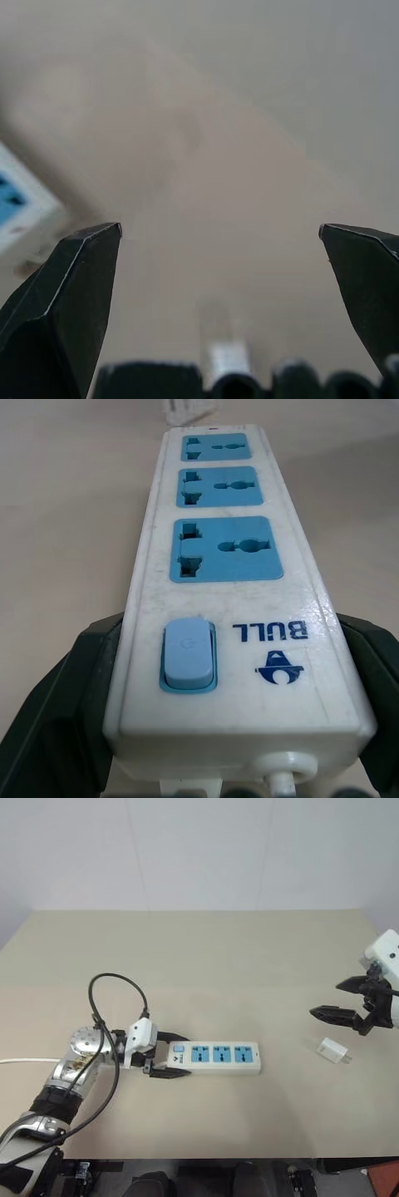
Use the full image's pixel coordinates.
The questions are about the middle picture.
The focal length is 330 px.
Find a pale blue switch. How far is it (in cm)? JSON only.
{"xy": [188, 655], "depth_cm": 7.1}
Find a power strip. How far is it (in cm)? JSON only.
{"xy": [230, 590], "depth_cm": 8.8}
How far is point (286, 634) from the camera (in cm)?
7.7
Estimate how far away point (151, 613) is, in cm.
8.4
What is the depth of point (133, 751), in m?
0.067
